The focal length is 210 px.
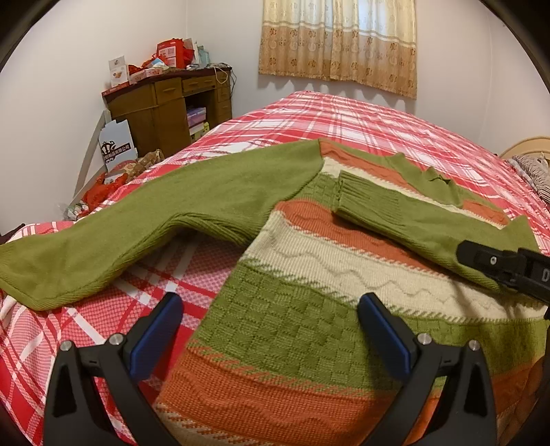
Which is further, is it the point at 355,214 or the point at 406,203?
the point at 406,203

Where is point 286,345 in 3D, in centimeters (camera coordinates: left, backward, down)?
(-0.8, -8.7, 5.2)

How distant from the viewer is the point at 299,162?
0.205 m

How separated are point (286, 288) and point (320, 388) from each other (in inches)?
2.11

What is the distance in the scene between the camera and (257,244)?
11.3cm

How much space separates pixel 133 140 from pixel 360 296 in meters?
1.660

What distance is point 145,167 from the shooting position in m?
1.109

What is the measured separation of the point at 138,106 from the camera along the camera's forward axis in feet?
3.298

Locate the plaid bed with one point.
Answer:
(361, 117)

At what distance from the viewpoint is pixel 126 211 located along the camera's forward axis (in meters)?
0.151

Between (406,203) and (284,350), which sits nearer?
(284,350)

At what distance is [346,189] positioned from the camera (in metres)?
0.161

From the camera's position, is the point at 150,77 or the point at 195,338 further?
the point at 150,77

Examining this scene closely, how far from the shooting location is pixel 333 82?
1.509 meters

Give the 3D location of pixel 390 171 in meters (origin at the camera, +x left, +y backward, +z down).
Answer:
(-0.157, -0.229, -0.079)

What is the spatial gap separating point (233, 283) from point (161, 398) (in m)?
0.069

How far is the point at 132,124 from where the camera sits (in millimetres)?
1099

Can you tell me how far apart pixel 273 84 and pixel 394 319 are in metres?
2.193
